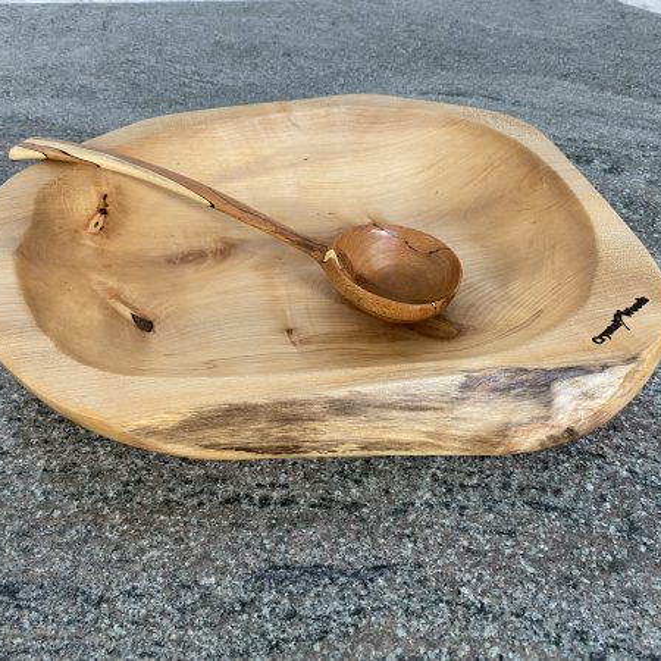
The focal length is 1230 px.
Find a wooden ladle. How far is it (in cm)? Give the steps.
Location: (345, 262)
Opposite edges: (28, 138), (456, 293)
Size in the image = √((456 − 28)² + (293 − 138)²) = 455 px
Actual size ≈ 26.8 cm
Distance = focal length × actual size ÷ size in the image = 1230 × 26.8 ÷ 455 = 72.4 cm
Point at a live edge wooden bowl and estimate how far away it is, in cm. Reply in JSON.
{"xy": [285, 313], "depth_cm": 70.3}
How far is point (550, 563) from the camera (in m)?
0.598
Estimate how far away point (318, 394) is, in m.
0.558
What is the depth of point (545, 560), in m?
0.599
